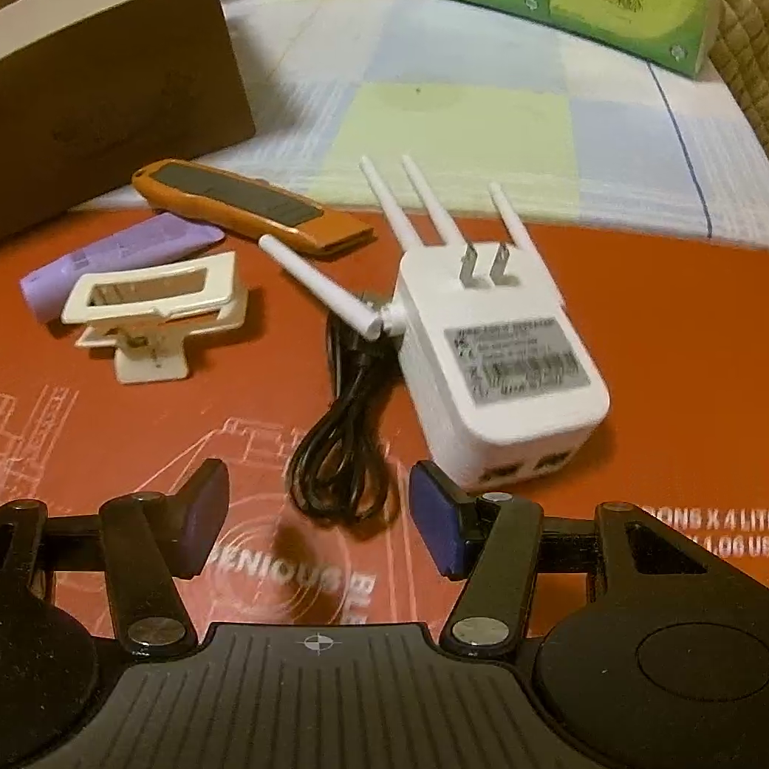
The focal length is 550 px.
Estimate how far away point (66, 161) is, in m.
0.309
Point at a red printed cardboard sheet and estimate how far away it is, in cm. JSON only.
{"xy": [688, 361], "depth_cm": 20.0}
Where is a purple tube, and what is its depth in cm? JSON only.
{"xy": [113, 265], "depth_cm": 27.0}
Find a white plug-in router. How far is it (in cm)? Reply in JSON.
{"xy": [504, 367], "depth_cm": 17.1}
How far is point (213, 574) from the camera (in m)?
0.186
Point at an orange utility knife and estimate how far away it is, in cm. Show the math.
Pixel: (244, 209)
Opposite edges: (243, 239), (262, 181)
Size in pixels = √((262 - 243)² + (239 - 181)²) = 61 px
Actual size ≈ 3.3 cm
Depth = focal length · actual size / size in pixels = 550 · 3.3 / 61 = 29.8 cm
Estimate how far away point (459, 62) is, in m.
0.366
